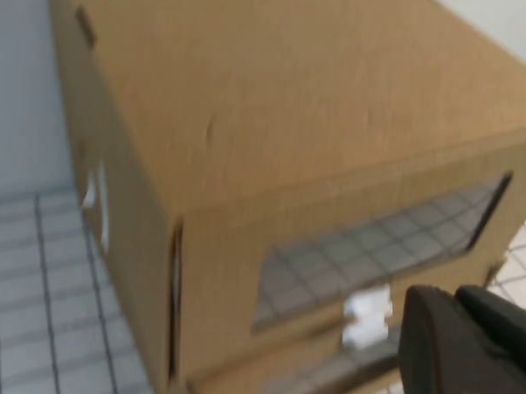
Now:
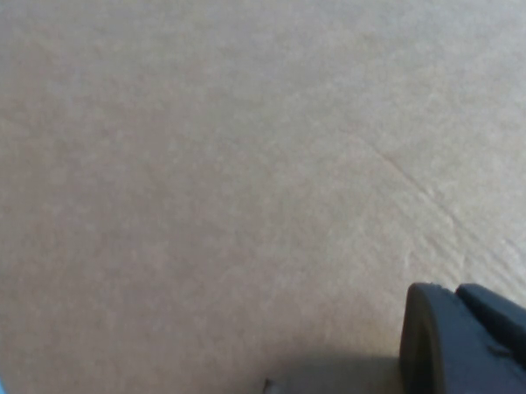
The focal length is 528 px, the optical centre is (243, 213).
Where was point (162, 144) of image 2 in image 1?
[197, 57]
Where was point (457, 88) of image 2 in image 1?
[355, 55]
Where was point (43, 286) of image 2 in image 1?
[137, 90]
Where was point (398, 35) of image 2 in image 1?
[334, 33]
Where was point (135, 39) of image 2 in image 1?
[196, 22]
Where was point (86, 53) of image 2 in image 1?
[171, 24]
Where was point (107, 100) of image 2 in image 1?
[177, 41]
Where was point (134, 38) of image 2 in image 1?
[196, 21]
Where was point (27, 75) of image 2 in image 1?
[144, 29]
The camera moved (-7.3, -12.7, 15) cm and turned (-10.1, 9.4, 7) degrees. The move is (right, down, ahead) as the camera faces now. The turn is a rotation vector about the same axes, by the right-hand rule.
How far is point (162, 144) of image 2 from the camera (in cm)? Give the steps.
Same point in image 1: (197, 57)
Lens distortion: small
With the camera's turn undone = (197, 57) rotated by (10.1, -9.4, -7) degrees = (74, -45)
Disparity in y = -45 - 144 = -189 px
Pixels from centre = -45 - 213 = -258 px
Depth = (focal length * move down - pixels from centre * move ahead) / disparity = (528 * (-12.7) - (-258) * 15) / (-189) = (-6705.6 - (-3870)) / (-189) = -2835.6 / (-189) = 15.0 cm
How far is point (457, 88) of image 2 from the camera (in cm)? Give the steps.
Same point in image 1: (355, 55)
Lens distortion: small
With the camera's turn undone = (355, 55) rotated by (10.1, -9.4, -7) degrees = (245, -57)
Disparity in x = 245 - 457 = -212 px
Pixels from centre = 245 - 243 = 2 px
Depth = (focal length * move right - pixels from centre * move ahead) / disparity = (528 * (-7.3) - 2 * 15) / (-212) = (-3854.4 - 30) / (-212) = -3884.4 / (-212) = 18.3 cm
